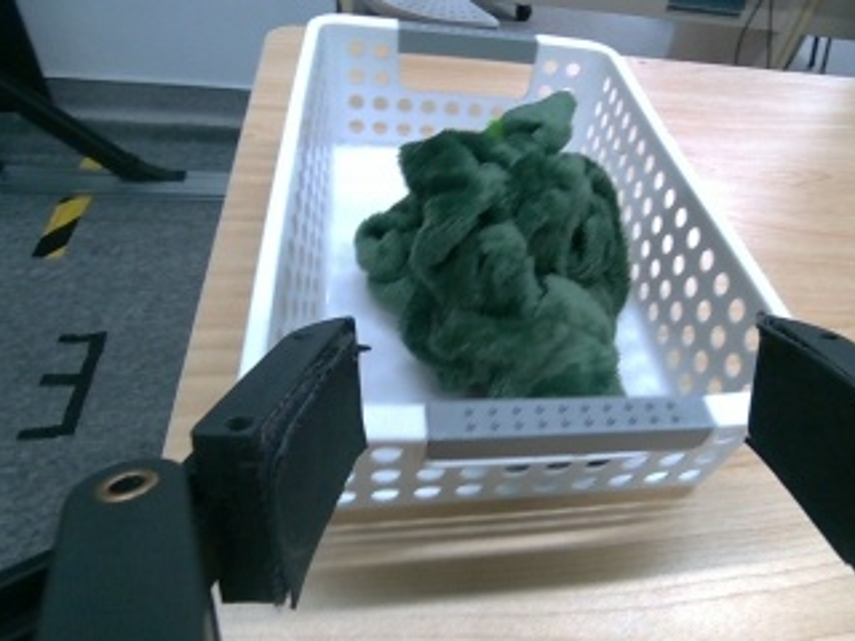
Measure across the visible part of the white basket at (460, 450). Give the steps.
Physical size ~ 17.4 cm
Opposite edges: (263, 253), (782, 304)
Size in the image = sqrt((782 - 263)**2 + (304 - 253)**2) = 521 px
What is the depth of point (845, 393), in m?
0.079
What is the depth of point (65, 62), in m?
1.285
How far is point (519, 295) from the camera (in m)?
0.197
